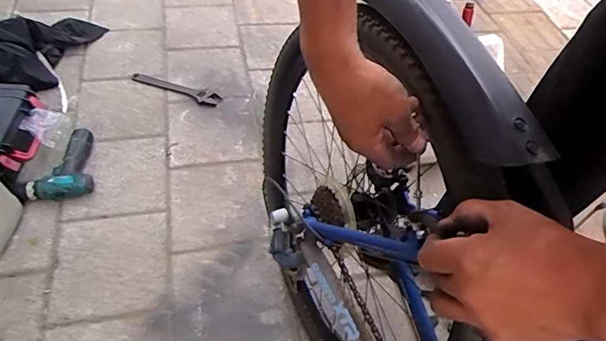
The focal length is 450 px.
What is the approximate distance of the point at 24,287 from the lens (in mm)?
934

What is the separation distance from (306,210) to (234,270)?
38.0 cm

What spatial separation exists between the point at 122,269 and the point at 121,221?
12.9 cm

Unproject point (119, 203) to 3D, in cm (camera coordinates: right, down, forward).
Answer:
(-44.4, 7.9, 108.5)

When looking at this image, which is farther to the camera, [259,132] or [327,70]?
[259,132]

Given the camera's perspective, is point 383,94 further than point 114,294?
No

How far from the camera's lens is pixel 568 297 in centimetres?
30.2

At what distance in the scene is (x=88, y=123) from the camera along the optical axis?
119.6 cm

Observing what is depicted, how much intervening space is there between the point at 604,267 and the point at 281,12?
5.223 feet

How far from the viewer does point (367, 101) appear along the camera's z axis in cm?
40.8

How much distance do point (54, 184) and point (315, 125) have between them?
691 millimetres

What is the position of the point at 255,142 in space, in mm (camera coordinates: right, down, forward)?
(-133, -77, 1251)

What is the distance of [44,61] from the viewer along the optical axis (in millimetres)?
1280

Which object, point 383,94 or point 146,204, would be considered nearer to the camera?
point 383,94

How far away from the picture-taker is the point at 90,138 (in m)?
1.155

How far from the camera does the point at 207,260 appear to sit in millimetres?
1014

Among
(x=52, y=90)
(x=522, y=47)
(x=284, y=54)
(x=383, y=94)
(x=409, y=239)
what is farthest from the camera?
(x=522, y=47)

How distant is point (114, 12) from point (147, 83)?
37.7cm

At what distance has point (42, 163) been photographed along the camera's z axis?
1.083 metres

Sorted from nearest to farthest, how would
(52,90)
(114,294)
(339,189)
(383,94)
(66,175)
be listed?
(383,94) < (339,189) < (114,294) < (66,175) < (52,90)

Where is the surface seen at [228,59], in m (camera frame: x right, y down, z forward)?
(-0.244, -0.359, 1.456)

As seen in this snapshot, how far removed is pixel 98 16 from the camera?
150.2cm

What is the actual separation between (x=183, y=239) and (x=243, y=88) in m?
0.556
